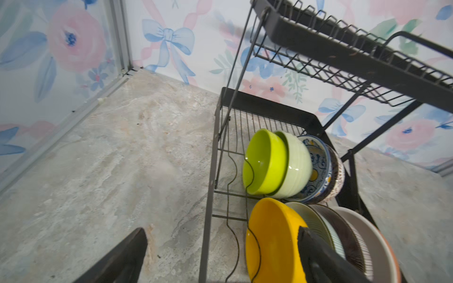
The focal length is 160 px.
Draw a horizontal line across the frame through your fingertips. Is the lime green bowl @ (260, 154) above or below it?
Above.
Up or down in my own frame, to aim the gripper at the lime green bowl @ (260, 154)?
Down.
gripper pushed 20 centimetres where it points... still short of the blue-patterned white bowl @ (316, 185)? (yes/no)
No.
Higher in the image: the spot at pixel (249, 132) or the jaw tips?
The spot at pixel (249, 132).
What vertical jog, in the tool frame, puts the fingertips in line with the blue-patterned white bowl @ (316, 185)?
Down 7.8 centimetres.
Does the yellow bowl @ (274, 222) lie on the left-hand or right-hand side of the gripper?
Right.
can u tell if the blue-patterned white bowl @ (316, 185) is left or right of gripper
Right.
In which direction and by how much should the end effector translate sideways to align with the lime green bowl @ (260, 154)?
Right 7.2 centimetres.
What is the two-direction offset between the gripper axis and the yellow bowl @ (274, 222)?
Right 6.6 centimetres / down 8.9 centimetres.
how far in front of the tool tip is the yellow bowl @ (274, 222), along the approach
7.7 centimetres.
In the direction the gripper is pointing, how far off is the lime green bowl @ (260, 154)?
20.2 centimetres.
